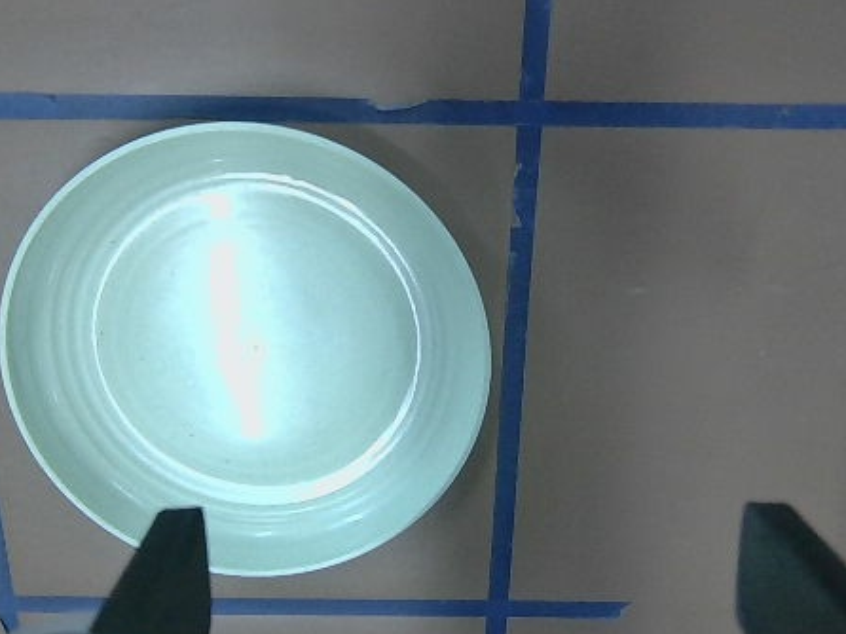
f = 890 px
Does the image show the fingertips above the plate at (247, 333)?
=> No
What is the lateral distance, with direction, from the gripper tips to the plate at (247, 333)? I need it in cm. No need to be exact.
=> Left 8 cm
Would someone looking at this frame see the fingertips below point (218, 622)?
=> No
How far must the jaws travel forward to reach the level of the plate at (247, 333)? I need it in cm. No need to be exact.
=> Roughly 21 cm
